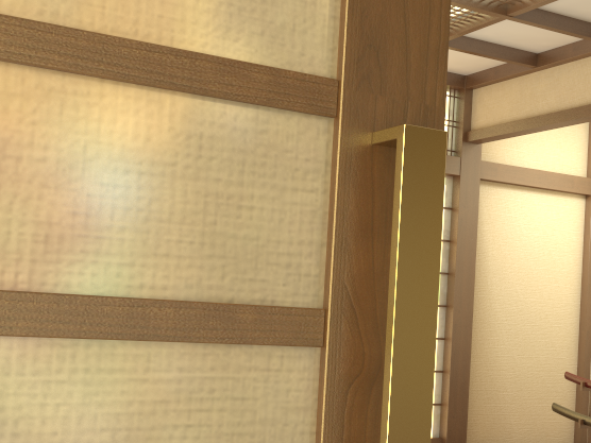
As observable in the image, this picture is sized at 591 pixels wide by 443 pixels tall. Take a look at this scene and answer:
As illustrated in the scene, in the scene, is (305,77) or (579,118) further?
(579,118)

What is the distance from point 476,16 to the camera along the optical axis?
18.9 feet

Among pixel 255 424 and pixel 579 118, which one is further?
pixel 579 118

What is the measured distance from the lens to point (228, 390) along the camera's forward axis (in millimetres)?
695

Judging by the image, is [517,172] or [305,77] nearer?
[305,77]

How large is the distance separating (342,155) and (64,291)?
24 cm

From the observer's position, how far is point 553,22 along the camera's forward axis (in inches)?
222

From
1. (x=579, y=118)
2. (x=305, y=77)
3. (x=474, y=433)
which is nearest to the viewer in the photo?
(x=305, y=77)

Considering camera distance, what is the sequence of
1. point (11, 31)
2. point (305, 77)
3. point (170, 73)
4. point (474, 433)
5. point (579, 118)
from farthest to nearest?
point (474, 433)
point (579, 118)
point (305, 77)
point (170, 73)
point (11, 31)

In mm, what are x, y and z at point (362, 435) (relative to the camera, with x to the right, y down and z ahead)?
(53, 168, 733)

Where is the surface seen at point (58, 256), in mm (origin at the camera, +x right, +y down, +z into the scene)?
(-160, 24, 645)

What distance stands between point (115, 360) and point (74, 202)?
0.37 feet

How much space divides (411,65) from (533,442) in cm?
718

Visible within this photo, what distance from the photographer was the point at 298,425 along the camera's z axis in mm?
719

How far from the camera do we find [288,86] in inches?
28.6

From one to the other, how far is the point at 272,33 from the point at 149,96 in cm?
11

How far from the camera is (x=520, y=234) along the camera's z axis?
24.6ft

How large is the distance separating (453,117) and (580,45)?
52.8 inches

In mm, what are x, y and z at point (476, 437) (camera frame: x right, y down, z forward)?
(1408, 1676, 7198)

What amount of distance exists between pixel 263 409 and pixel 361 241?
0.15 m

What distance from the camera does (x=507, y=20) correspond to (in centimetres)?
587

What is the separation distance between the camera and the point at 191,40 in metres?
0.70

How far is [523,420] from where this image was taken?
742 cm
